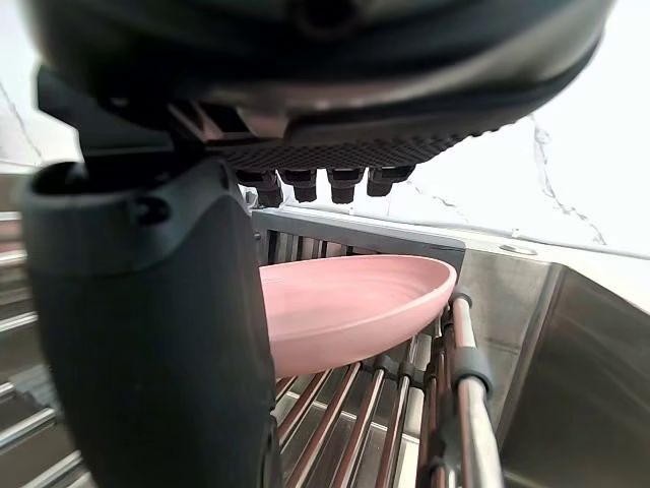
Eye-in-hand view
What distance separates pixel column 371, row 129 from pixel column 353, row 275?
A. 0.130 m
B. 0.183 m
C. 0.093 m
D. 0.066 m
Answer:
B
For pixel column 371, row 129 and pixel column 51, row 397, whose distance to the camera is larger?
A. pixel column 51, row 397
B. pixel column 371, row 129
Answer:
A
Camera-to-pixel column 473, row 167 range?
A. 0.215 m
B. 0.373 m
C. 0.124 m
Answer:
B
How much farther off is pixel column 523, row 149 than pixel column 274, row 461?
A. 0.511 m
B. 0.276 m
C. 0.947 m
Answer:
B
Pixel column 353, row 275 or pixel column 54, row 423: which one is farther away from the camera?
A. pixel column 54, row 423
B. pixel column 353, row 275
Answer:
B
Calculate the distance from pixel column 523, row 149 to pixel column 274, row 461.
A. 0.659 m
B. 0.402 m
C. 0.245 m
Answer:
B
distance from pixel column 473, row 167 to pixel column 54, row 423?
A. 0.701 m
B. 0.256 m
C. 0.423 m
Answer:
C
